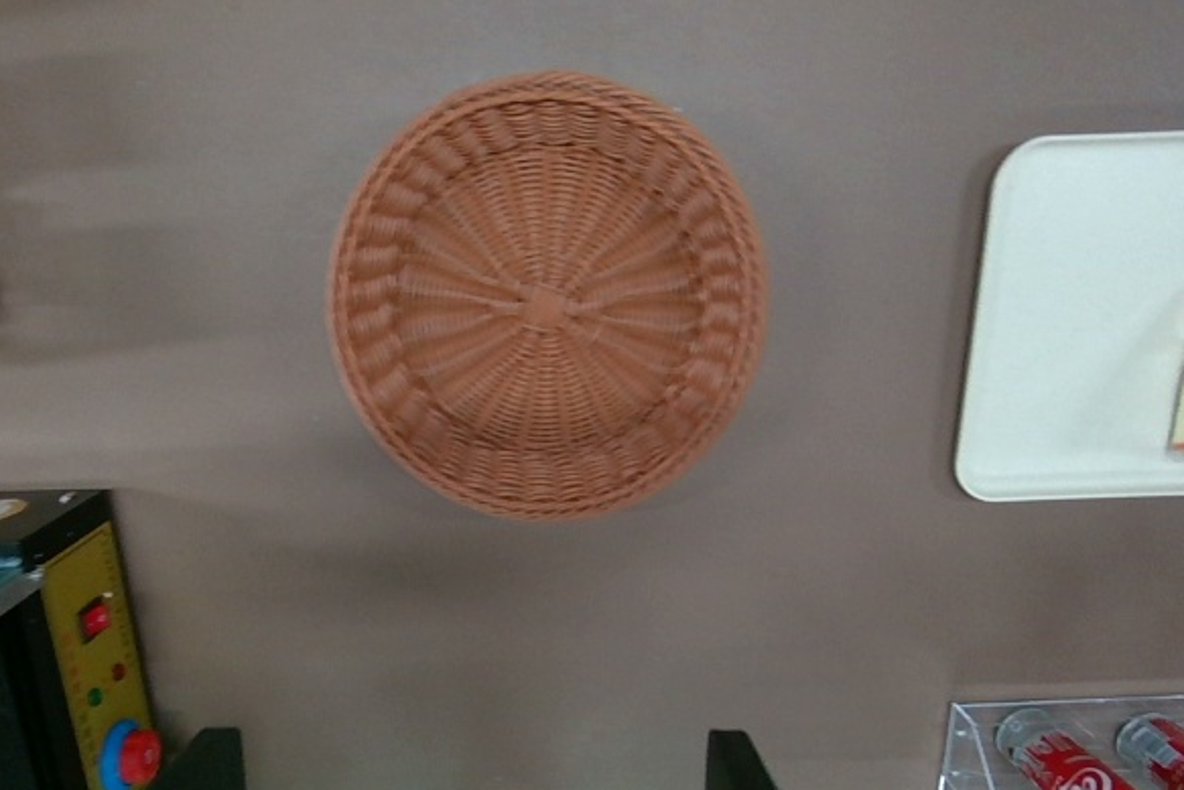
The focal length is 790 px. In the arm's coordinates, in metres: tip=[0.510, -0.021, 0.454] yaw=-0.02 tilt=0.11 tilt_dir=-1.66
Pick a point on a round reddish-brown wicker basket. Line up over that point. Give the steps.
Round reddish-brown wicker basket: at (549, 260)
Spot straight below the gripper: (523, 396)
Error right in the image ~ 0.020 m
Error up in the image ~ 0.097 m
Image right, in the arm's axes = (cos(yaw), sin(yaw)) = (cos(-0.02), sin(-0.02)) = (1.000, -0.020)
Image up, in the arm's axes = (-sin(yaw), cos(yaw)) = (0.020, 1.000)
Move = error right * image right + error up * image up = 0.020 * (1.000, -0.020) + 0.097 * (0.020, 1.000) = (0.022, 0.097) m
New position = tip + move = (0.510, -0.021) + (0.022, 0.097) = (0.532, 0.076) m
Distance to move = sqrt(0.022**2 + 0.097**2) = 0.099 m
Lined up before the move (within 0.02 m)? 0.099 >= 0.02, so no
